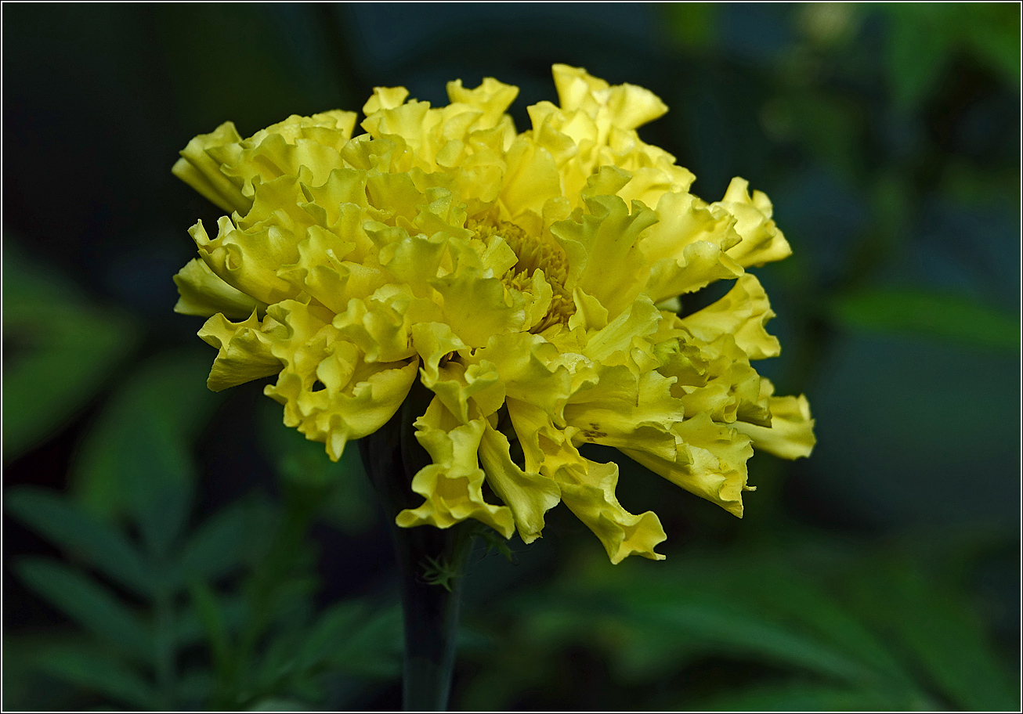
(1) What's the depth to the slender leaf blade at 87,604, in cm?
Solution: About 19.4 cm.
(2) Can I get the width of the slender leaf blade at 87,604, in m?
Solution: Roughly 0.006 m.
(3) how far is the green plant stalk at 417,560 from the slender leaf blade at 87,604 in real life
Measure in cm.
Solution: I'd say 6.3 cm.
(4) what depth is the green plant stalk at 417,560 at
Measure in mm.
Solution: Roughly 156 mm.
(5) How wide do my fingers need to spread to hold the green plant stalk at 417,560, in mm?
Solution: Best guess: 8 mm.
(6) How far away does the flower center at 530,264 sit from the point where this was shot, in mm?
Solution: Maybe 156 mm.
